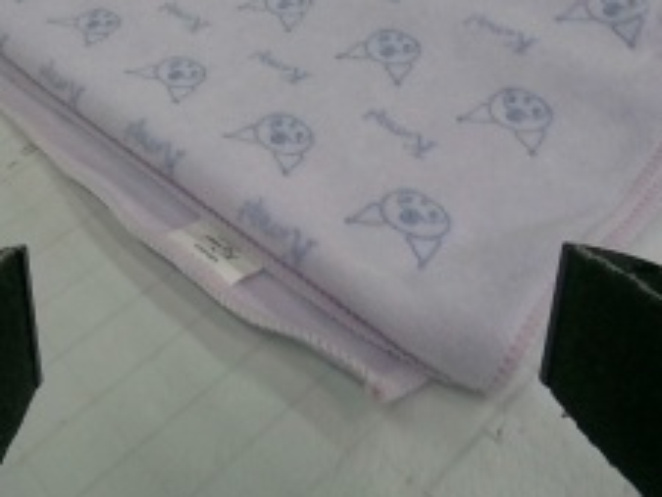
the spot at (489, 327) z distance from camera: 167 mm
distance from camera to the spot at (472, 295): 175 mm
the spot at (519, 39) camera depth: 241 mm
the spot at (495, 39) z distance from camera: 242 mm
